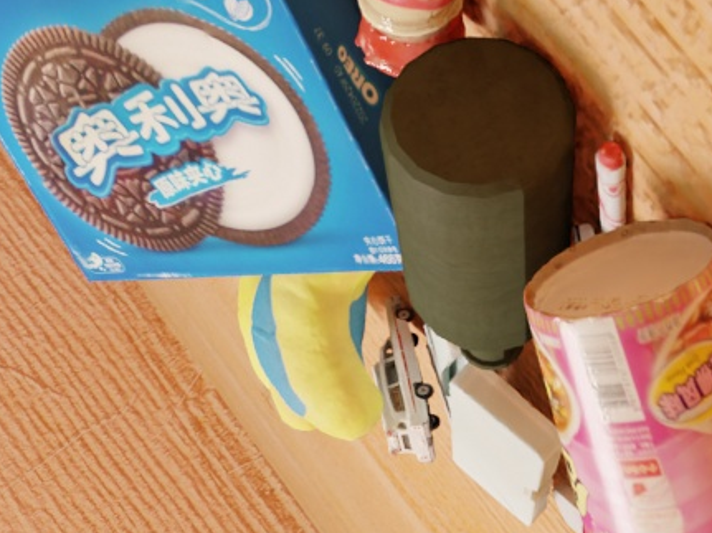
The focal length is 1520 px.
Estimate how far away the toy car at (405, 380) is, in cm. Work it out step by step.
Opposite edges: (391, 300), (422, 462)
Real size ≈ 10.5 cm
Size in pixels = √((422 - 391)² + (462 - 300)²) = 165 px
Depth = focal length × real size / size in pixels = 1520 × 10.5 / 165 = 96.7 cm
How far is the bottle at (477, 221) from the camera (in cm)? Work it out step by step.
Opposite edges: (481, 38), (481, 365)
Real size ≈ 13.6 cm
Size in pixels = 365 - 38 = 327 px
Depth = focal length × real size / size in pixels = 1520 × 13.6 / 327 = 63.2 cm
